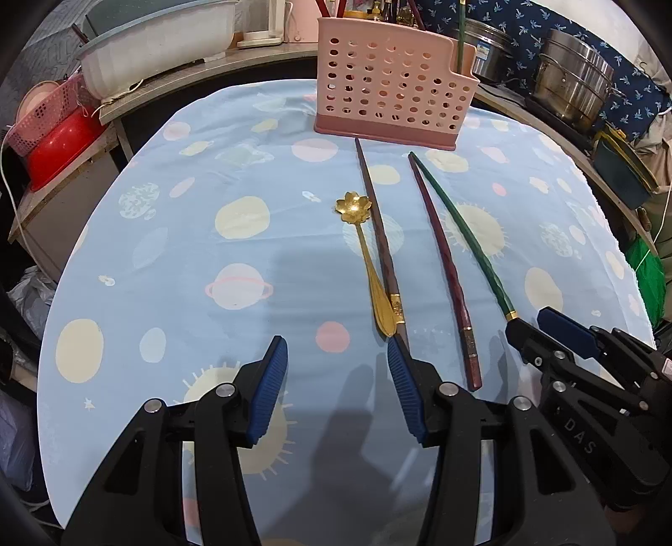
If you measured straight from the point at [514, 265] to the point at [293, 308] with a ruler, what would you get? Answer in centimeters.
18.4 centimetres
From this vantage point, how far off is the point at [332, 334]? Answer in centimeters.
14.7 centimetres
Which of these two is further from the camera: the point at [514, 265], the point at [435, 129]?
The point at [435, 129]
